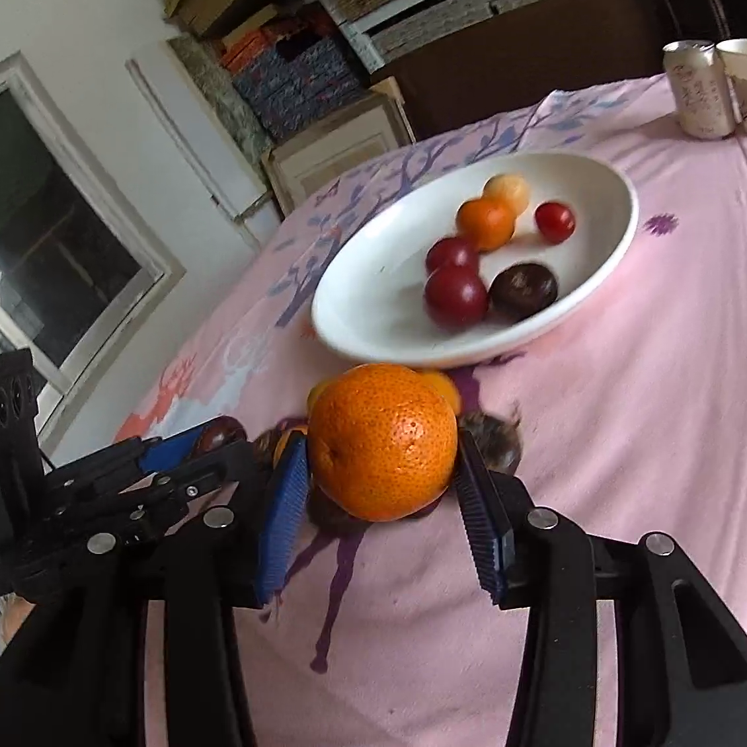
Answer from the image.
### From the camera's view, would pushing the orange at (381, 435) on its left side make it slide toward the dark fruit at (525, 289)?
yes

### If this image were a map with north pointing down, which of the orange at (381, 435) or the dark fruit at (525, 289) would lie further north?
the orange

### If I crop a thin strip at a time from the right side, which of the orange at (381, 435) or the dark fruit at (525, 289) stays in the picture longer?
the orange

